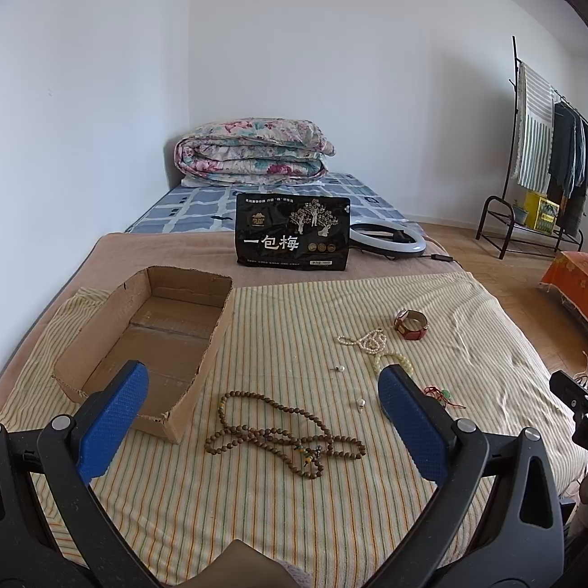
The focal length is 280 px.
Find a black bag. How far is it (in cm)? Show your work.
Position in the image: (292, 233)
Edge pixels: (235, 228), (349, 235)
Apparent size = √((349 - 235)² + (235 - 228)²) = 114 px
True size ≈ 23.5 cm
Distance = focal length × true size / apparent size = 280 × 23.5 / 114 = 57.7 cm
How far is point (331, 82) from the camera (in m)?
1.35
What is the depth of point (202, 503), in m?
0.21
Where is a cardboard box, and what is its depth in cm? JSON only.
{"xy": [151, 344], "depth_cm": 38.1}
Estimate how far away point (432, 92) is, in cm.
130.7
